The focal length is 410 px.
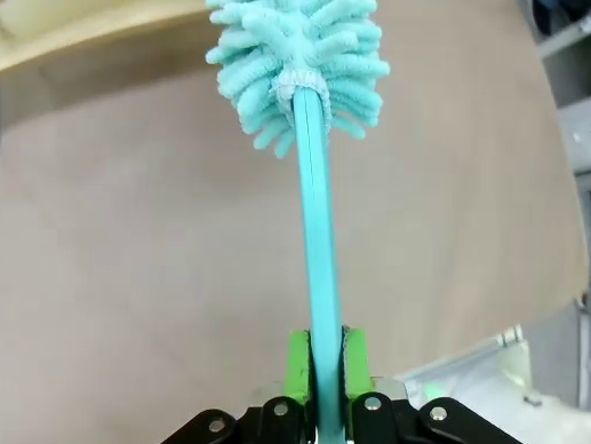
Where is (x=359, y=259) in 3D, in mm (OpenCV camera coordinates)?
(76, 44, 486)

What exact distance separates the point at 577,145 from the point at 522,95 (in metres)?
1.248

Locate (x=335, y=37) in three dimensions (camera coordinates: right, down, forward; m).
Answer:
(0.014, -0.066, 0.137)

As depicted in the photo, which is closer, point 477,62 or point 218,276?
point 218,276

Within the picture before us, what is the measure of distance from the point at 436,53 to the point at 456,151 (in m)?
0.142

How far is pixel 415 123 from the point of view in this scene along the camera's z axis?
1.669ft

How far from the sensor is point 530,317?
532mm

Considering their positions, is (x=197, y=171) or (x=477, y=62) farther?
(x=477, y=62)

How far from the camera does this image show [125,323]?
17.03 inches

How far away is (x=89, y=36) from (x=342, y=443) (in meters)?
0.331

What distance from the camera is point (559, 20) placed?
5.446 feet

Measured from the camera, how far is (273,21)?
13.5 centimetres

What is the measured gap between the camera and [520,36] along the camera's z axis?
0.556 m

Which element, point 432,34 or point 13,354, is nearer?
point 13,354

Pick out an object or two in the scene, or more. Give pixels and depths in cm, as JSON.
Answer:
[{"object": "teal fluffy duster", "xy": [317, 239], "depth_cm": 12.9}]

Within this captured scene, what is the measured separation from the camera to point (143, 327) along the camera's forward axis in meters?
0.436

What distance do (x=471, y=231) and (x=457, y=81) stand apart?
20.8 cm

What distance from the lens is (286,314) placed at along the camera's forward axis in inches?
18.38
